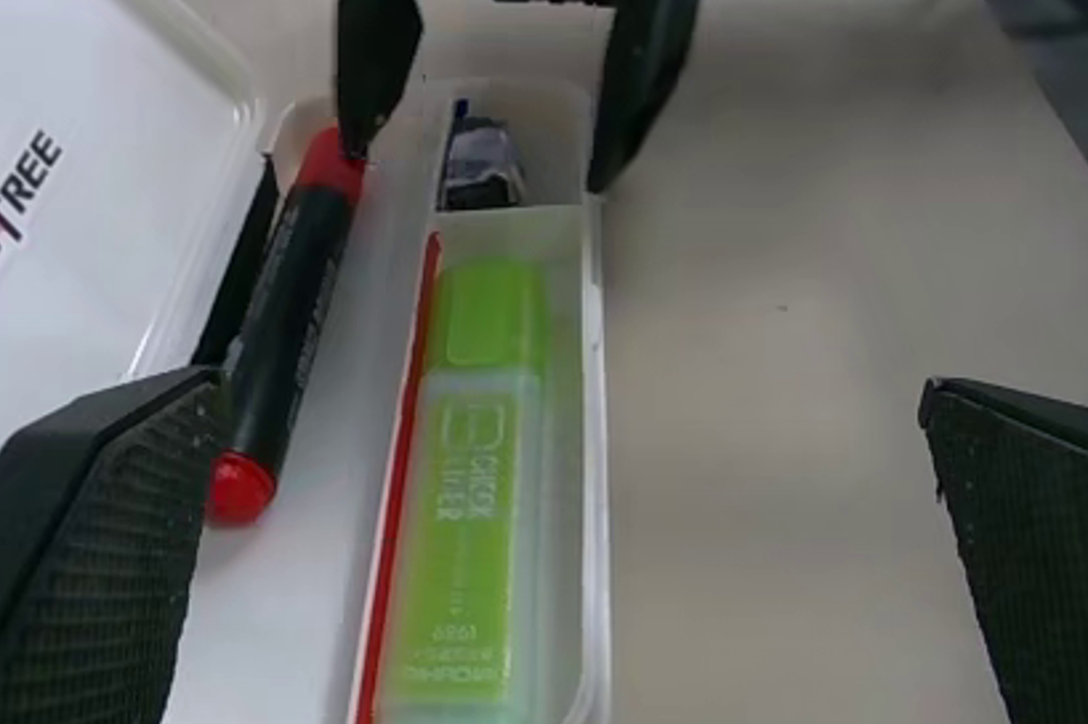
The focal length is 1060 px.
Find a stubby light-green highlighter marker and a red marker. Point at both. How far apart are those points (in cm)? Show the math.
Stubby light-green highlighter marker: at (458, 682), depth: about 17.3 cm
Red marker: at (270, 363), depth: about 21.9 cm
Difference in the image plane: about 6.6 cm
Depth difference = 21.9 - 17.3 = 4.6 cm
Straight-line distance = sqrt(difference in the image plane^2 + depth difference^2) = sqrt(6.6^2 + 4.6^2) = 8.0 cm
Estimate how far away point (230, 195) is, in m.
0.26
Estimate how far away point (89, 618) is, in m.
0.07
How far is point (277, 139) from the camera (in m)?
0.28
